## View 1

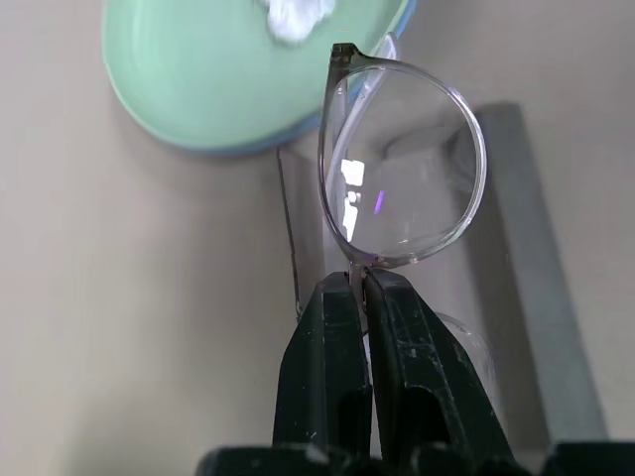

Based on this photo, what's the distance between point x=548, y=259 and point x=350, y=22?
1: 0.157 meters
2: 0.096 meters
1

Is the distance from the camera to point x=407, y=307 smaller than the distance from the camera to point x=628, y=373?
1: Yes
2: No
1

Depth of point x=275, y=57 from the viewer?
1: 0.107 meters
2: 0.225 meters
2

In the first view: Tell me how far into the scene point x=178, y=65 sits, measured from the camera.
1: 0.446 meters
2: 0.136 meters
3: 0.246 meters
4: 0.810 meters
3

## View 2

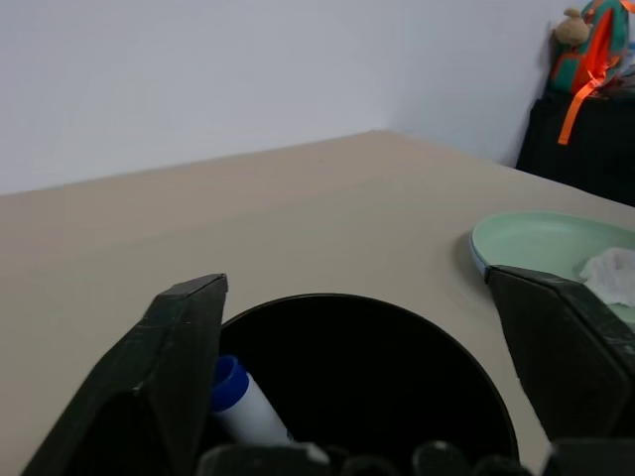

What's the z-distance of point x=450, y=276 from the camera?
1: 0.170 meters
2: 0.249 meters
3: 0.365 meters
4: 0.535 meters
3

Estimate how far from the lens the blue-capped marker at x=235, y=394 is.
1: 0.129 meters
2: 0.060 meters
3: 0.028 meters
1

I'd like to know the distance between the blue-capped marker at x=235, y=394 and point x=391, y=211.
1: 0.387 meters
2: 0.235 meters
1

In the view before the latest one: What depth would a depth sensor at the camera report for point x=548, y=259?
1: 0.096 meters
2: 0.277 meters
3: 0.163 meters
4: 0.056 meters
3

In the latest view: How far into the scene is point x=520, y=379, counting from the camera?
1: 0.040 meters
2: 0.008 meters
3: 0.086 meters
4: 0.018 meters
3

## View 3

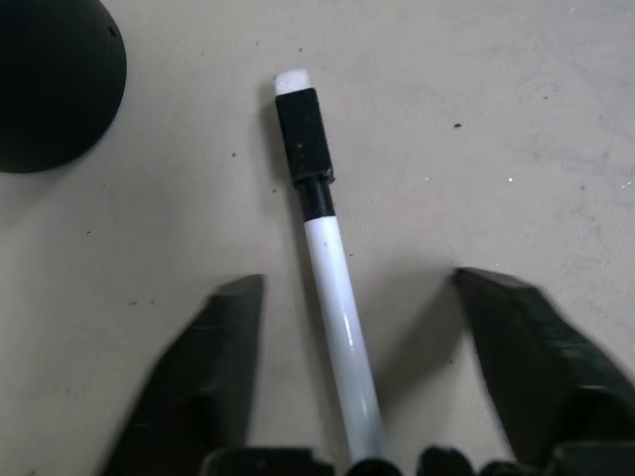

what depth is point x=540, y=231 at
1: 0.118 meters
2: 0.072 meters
1

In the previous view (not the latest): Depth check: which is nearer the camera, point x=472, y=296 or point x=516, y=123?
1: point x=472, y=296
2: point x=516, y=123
1

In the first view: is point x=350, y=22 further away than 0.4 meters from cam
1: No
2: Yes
1

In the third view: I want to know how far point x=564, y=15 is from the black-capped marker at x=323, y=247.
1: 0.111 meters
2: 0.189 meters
1

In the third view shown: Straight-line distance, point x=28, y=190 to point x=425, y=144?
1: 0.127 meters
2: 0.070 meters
1

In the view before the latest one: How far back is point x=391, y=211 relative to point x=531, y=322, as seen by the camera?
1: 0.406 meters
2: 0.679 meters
1

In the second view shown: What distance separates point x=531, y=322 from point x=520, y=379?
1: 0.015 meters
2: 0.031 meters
1

